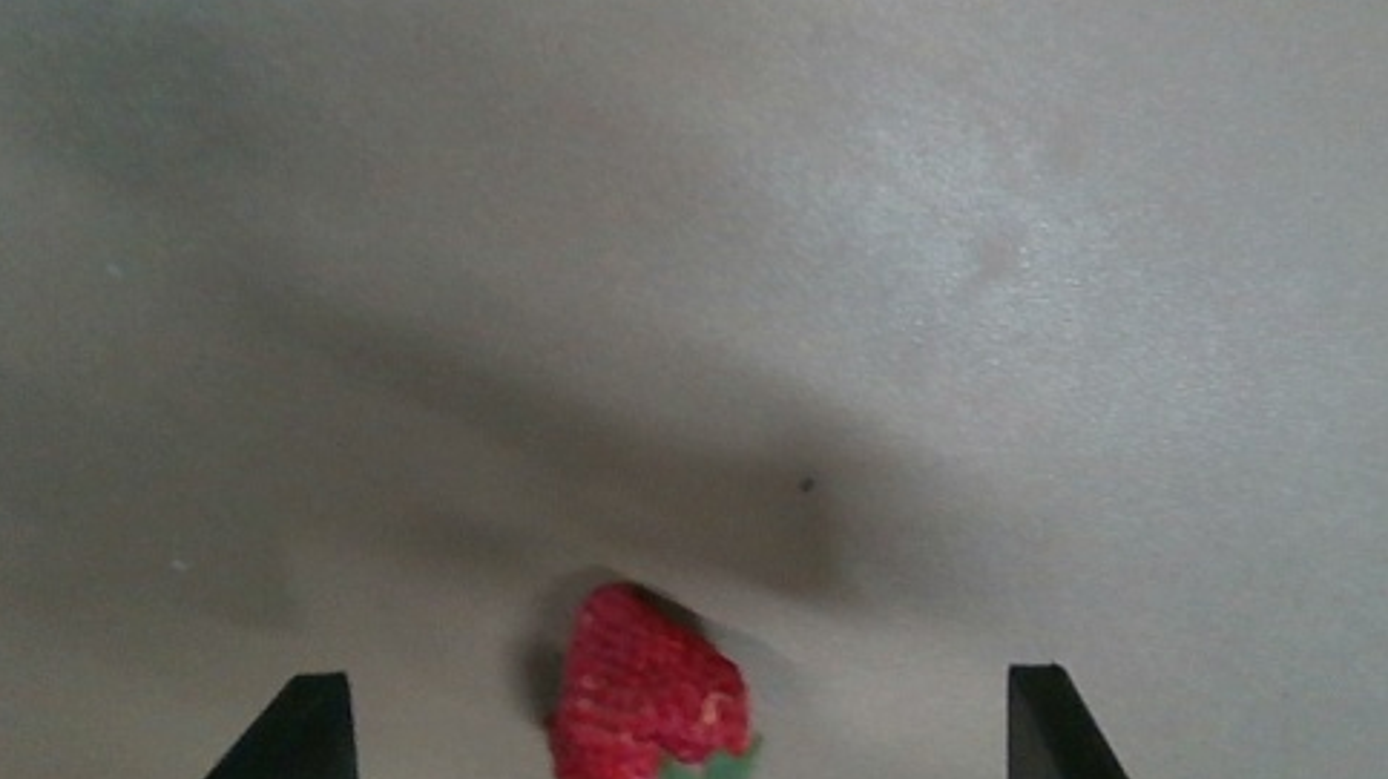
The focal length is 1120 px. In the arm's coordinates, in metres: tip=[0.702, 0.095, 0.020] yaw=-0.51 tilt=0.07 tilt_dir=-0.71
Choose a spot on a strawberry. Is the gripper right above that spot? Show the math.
Strawberry: at (650, 722)
Going straight down, the gripper lands at: (683, 693)
Error right in the image ≈ -0.005 m
Error up in the image ≈ -0.003 m
Image right, in the arm's axes = (cos(yaw), sin(yaw)) = (cos(-0.51), sin(-0.51)) = (0.873, -0.488)
Image up, in the arm's axes = (-sin(yaw), cos(yaw)) = (0.488, 0.873)
Move = error right * image right + error up * image up = -0.005 * (0.873, -0.488) + (-0.003) * (0.488, 0.873) = (-0.006, 0.000) m
Goal = tip + move = (0.702, 0.095) + (-0.006, 0.000) = (0.696, 0.095) m
Distance to move = sqrt((-0.006)^2 + 0.000^2) = 0.006 m
Lined up (within 0.02 m)? 0.006 < 0.02, so yes
